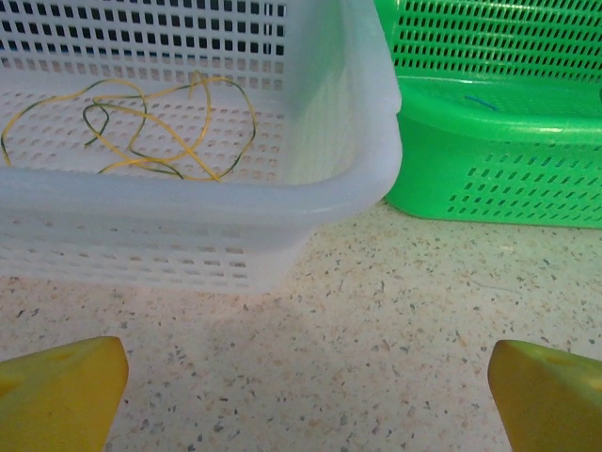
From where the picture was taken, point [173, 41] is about thirty centimetres away.
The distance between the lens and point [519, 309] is twenty centimetres.
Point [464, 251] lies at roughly twenty-three centimetres from the camera.
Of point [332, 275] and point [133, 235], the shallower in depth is point [133, 235].
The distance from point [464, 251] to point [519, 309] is four centimetres.
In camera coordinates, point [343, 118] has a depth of fifteen centimetres.
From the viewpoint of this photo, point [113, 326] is eighteen centimetres away.
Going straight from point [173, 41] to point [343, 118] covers twenty-two centimetres.
